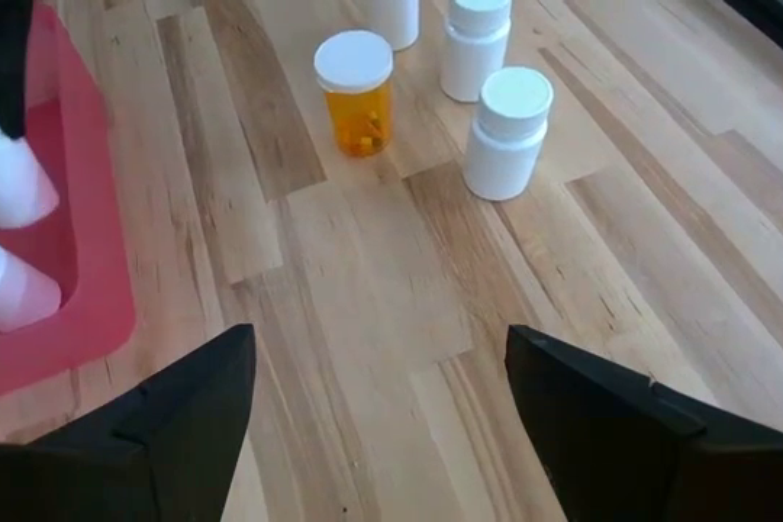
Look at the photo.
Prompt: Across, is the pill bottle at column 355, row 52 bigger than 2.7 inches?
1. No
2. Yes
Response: 1

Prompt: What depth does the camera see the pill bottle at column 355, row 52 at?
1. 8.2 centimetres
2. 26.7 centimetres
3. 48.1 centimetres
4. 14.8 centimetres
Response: 2

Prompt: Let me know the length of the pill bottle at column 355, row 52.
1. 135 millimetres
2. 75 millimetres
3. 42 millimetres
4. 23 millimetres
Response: 2

